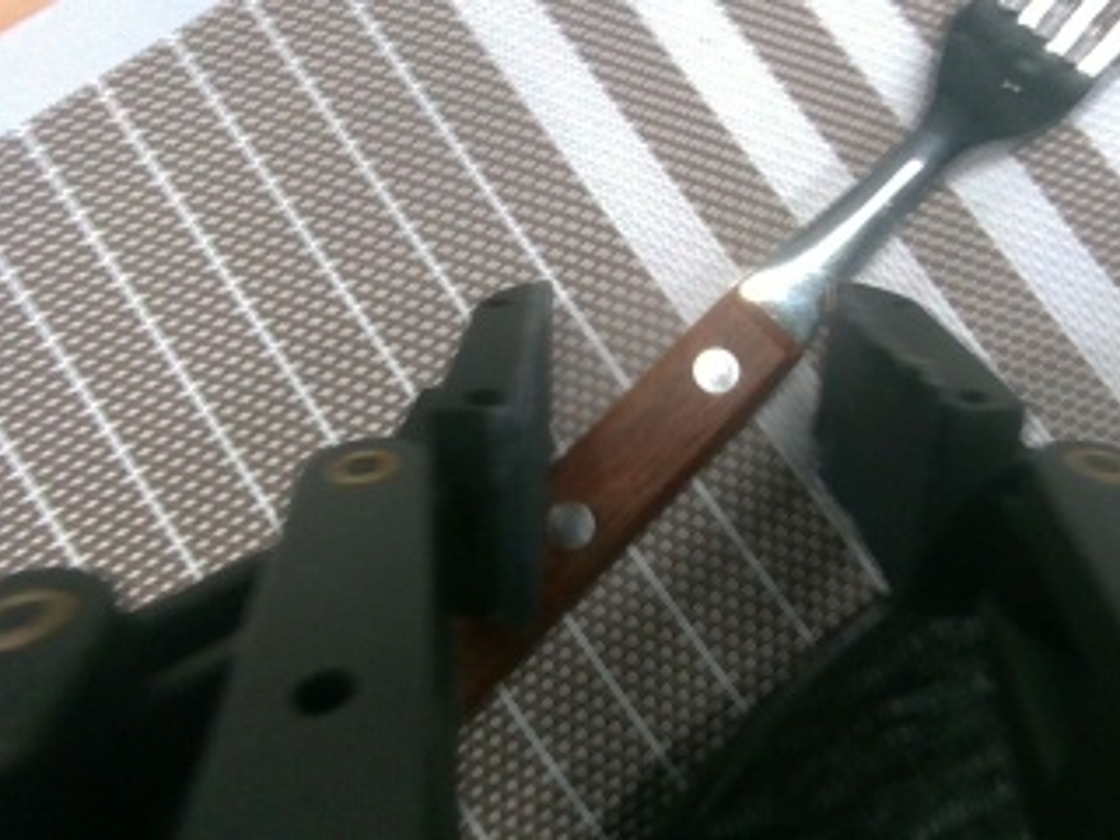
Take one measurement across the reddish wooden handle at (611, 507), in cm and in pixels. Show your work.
Actual size ≈ 1.4 cm
Endpoints: (562, 462), (639, 533)
Size in pixels = √((639 - 562)² + (533 - 462)²) = 105 px
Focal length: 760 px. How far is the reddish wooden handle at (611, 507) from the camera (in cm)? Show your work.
Depth = focal length · actual size / size in pixels = 760 · 1.4 / 105 = 10.1 cm
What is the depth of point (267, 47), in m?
0.11
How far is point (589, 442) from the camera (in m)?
0.10
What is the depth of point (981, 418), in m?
0.07
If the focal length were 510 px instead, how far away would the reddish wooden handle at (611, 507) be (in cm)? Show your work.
Depth = focal length · actual size / size in pixels = 510 · 1.4 / 105 = 6.8 cm
